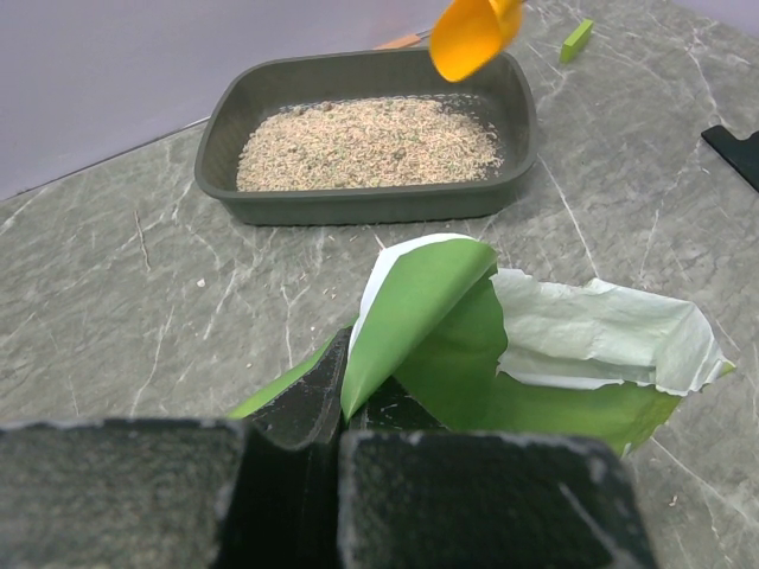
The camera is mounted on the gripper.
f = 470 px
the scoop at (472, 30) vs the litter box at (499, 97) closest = The scoop
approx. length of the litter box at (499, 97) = 35.7 cm
